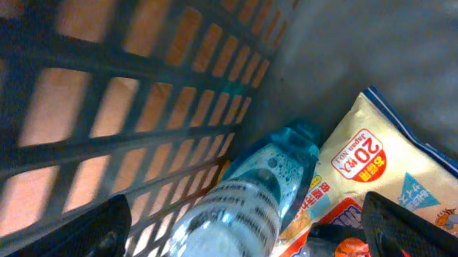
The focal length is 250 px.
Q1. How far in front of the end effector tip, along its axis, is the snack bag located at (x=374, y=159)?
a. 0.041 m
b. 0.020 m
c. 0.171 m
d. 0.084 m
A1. d

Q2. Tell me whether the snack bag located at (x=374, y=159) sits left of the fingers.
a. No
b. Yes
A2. a

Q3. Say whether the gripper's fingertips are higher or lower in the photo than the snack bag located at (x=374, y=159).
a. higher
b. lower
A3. b

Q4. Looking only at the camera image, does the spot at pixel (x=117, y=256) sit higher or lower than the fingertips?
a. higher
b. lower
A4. b

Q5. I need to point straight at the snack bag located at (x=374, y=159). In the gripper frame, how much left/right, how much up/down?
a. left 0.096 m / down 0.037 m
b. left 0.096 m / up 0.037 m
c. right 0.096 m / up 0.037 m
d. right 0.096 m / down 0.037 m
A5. d

